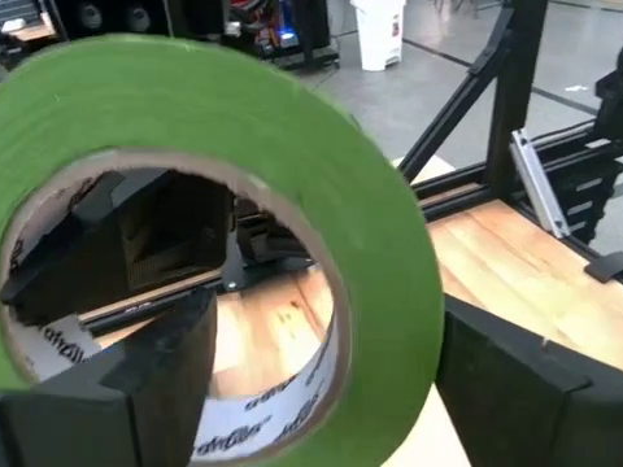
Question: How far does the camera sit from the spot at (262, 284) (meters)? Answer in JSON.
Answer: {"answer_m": 0.555}

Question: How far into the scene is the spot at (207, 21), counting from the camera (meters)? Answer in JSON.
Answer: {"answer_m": 0.159}

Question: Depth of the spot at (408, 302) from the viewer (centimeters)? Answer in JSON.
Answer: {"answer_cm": 8.8}

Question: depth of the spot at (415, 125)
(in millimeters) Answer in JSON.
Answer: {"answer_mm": 2705}

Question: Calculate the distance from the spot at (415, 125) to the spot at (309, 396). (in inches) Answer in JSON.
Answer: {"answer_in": 109.3}

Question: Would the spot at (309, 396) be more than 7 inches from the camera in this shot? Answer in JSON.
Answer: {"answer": false}

